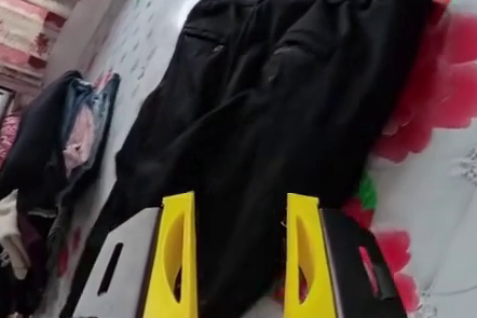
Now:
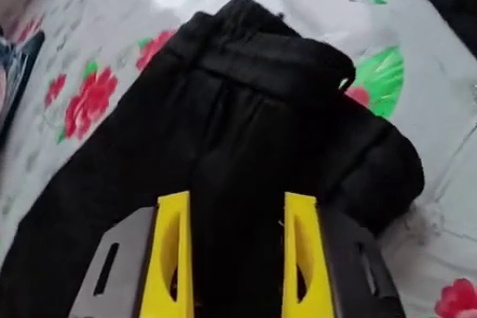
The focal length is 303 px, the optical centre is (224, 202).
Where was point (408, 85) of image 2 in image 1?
out of view
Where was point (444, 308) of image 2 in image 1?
out of view
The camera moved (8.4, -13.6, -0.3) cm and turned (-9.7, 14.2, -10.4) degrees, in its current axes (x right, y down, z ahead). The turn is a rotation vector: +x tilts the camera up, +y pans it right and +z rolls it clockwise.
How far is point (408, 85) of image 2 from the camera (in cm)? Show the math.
Same point in image 1: out of view, so can't triangulate
Depth by eye ≈ 21.5 cm
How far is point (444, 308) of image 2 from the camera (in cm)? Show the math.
Same point in image 1: out of view, so can't triangulate
Depth by eye ≈ 17.0 cm
